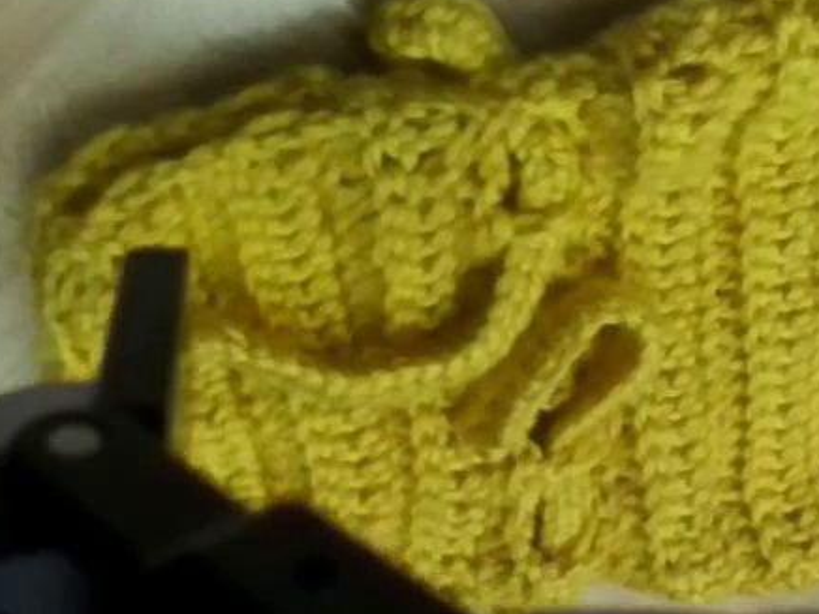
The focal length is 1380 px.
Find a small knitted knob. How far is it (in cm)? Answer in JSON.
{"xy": [432, 25], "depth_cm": 24.3}
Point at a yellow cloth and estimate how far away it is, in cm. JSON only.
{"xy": [573, 269], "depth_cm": 27.6}
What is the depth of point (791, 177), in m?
0.274
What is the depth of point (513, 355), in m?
0.273
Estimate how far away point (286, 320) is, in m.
0.266
